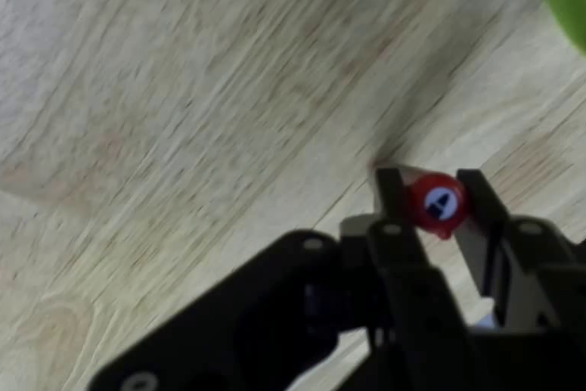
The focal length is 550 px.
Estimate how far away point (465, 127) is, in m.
0.281
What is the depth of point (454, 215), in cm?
15.6
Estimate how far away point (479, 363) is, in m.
0.078
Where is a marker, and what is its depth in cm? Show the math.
Pixel: (440, 203)
Edge pixels: (435, 173), (442, 238)
Span in the image = sqrt((442 - 435)^2 + (238 - 173)^2) = 65 px
Physical span ≈ 1.9 cm
Distance from the camera = focal length * physical span / span in the image = 550 * 1.9 / 65 = 16.1 cm
